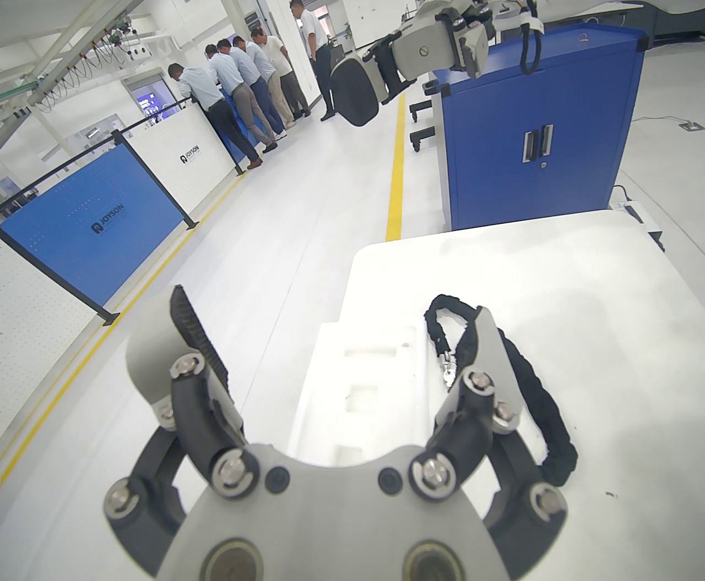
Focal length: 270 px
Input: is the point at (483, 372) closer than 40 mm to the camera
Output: no
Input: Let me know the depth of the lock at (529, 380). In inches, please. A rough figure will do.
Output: 14 in
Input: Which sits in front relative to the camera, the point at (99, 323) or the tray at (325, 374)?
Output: the tray at (325, 374)
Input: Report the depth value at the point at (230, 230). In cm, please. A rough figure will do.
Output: 279 cm
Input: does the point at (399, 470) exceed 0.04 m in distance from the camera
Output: yes
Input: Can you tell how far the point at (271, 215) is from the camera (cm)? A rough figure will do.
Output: 266 cm
